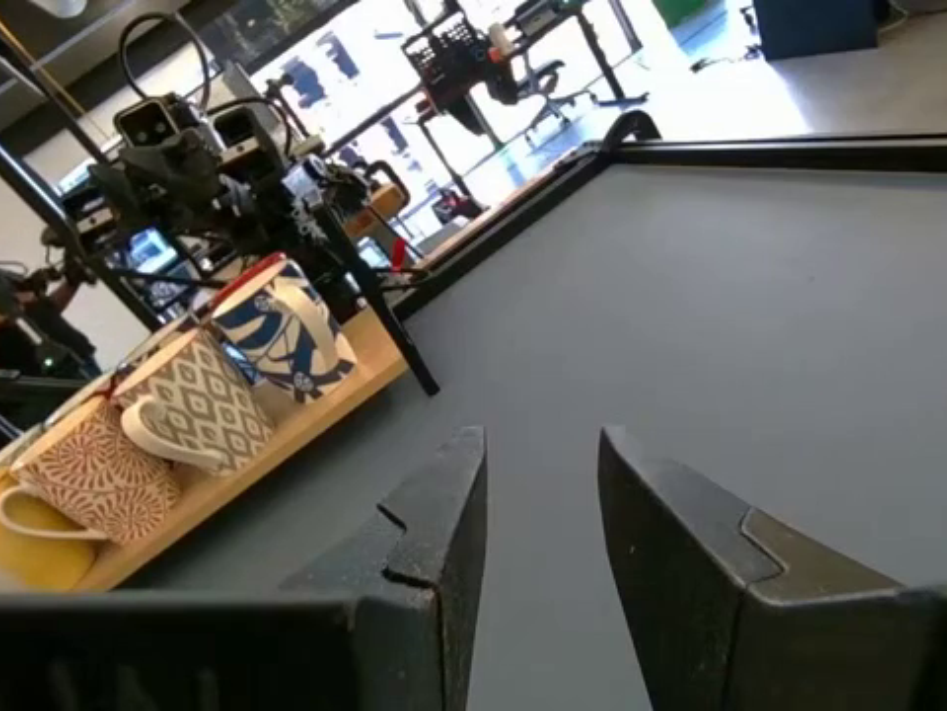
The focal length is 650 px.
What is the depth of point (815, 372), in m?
0.303
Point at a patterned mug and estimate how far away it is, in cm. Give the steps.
Pixel: (85, 471)
Opposite edges: (36, 442), (130, 540)
Size in pixels = sqrt((130 - 36)^2 + (540 - 442)^2) = 136 px
Physical size: about 10.5 cm
Distance = focal length * physical size / size in pixels = 650 * 10.5 / 136 = 50.2 cm
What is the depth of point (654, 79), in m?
3.235
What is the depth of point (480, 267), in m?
0.643
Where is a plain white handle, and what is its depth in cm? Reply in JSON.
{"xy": [287, 293], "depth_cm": 48.6}
